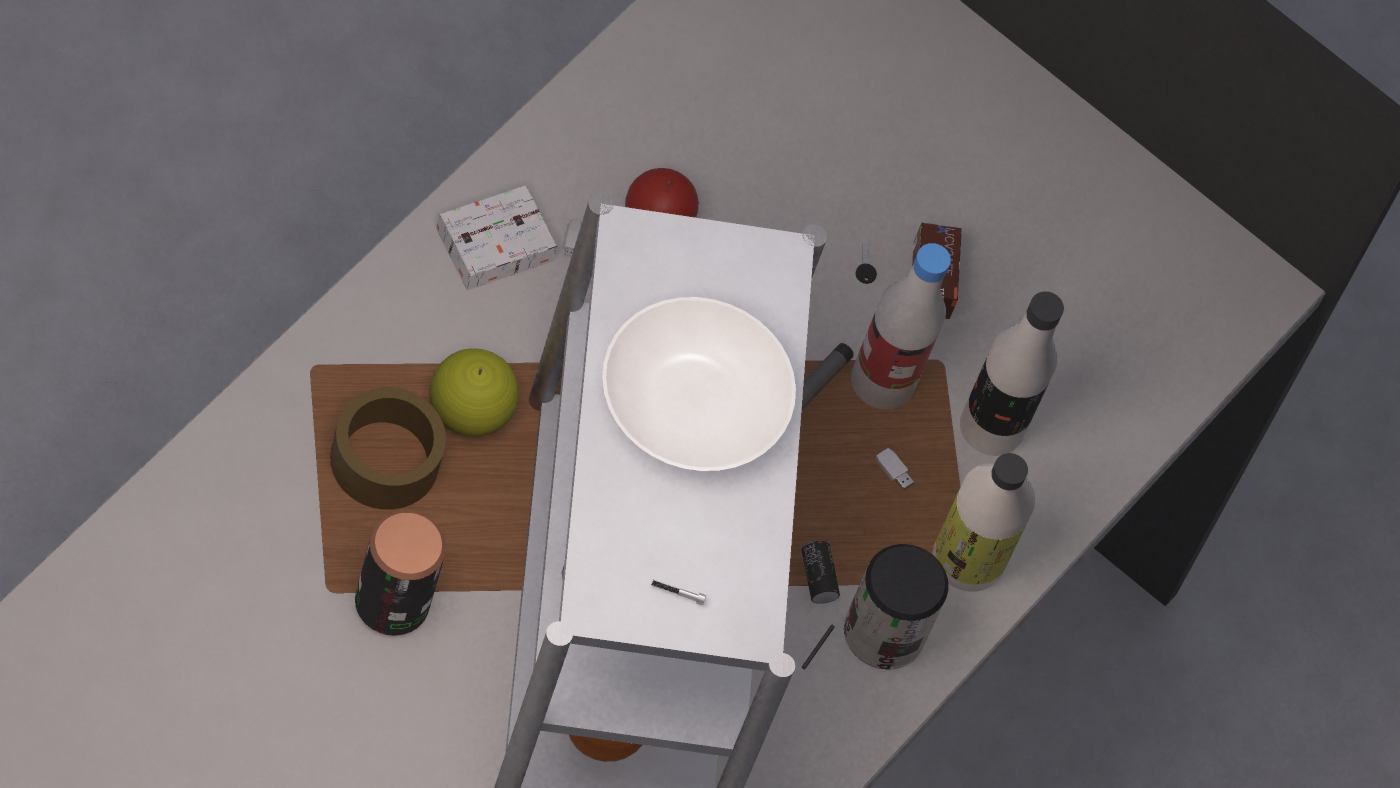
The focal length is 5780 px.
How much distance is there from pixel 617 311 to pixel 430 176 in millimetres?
1255

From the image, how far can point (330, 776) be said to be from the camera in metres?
4.985

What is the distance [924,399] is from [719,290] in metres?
0.453

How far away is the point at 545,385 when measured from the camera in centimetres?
513.9

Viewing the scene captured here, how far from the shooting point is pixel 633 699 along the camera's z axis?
485.6cm

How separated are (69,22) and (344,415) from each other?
1111mm

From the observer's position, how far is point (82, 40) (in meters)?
6.058

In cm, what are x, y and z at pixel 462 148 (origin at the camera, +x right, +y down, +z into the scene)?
(-25.0, -25.8, 607.4)

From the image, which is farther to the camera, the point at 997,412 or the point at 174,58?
the point at 174,58

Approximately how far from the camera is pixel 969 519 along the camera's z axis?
16.624 feet

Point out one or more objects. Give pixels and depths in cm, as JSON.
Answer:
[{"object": "battery", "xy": [820, 572], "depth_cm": 512.5}, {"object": "plug", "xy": [571, 236], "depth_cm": 526.1}]

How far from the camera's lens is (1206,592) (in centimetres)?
597.6

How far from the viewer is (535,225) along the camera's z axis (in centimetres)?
523.7

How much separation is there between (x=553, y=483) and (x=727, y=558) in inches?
10.10

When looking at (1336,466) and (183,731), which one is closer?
(183,731)

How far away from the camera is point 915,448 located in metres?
5.228

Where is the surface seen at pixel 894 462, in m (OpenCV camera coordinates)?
(0.175, 0.062, 5.209)
